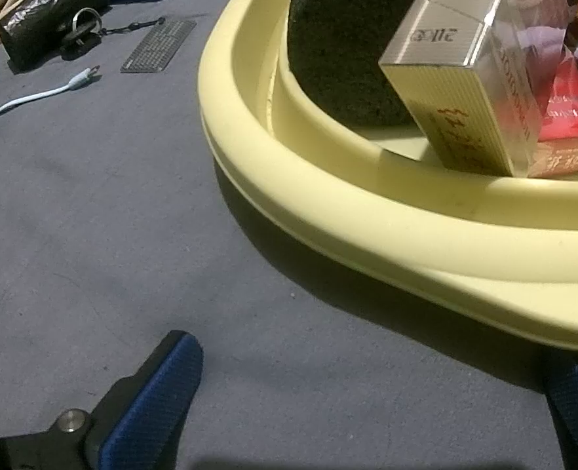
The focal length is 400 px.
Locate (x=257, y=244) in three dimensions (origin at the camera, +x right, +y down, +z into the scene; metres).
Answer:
(-0.010, 0.003, 0.127)

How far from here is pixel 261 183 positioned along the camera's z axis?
9.8 centimetres

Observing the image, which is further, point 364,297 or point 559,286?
point 364,297

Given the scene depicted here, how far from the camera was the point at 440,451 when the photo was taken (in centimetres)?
8.5

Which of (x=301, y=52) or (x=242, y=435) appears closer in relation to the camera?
(x=242, y=435)

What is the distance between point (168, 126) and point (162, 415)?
0.120 metres

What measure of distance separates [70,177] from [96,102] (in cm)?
5.3

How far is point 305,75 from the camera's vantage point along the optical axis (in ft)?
0.419

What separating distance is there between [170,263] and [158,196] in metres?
0.030

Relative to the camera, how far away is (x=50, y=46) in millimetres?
235

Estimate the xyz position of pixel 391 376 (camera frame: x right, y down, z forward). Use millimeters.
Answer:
(26, 37, 98)

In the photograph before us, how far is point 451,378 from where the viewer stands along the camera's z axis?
0.095m

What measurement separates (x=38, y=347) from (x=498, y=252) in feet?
0.469

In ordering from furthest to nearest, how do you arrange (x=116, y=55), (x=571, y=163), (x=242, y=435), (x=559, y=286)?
(x=116, y=55)
(x=571, y=163)
(x=242, y=435)
(x=559, y=286)

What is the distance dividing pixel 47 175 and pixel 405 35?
0.538ft

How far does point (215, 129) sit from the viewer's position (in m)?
0.111

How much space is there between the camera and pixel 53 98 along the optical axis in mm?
199

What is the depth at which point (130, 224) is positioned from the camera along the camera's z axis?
0.139m

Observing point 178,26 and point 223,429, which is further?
point 178,26

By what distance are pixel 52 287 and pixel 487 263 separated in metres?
0.140

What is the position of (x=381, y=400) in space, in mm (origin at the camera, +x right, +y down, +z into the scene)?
(22, 43, 95)

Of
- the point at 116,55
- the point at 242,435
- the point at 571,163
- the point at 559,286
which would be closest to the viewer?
the point at 559,286

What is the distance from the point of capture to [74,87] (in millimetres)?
198
